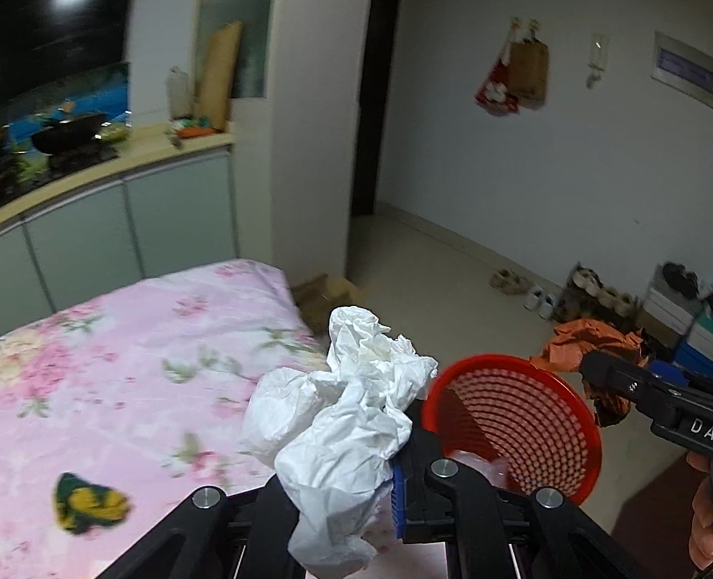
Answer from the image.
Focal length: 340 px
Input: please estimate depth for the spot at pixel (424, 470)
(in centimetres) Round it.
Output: Around 8 centimetres.
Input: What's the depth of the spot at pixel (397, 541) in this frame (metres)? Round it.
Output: Depth: 0.18 metres.
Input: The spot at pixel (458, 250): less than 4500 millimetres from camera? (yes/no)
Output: yes
